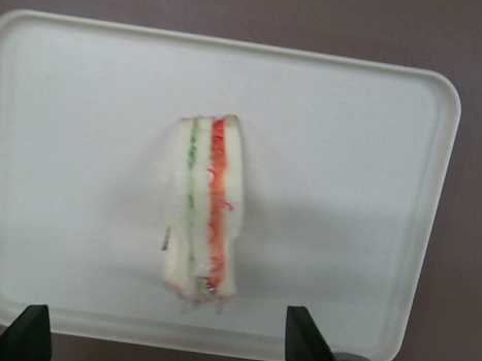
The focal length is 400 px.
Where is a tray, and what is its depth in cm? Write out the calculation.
Location: (348, 137)
Opposite edges: (182, 349), (227, 40)
Size in pixels = sqrt((227 - 182)^2 + (349 - 40)^2) = 312 px
True size ≈ 27.1 cm
Distance from the camera = focal length * true size / size in pixels = 400 * 27.1 / 312 = 34.7 cm
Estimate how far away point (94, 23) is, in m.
0.311
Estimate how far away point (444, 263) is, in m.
0.348
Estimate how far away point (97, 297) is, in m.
0.355
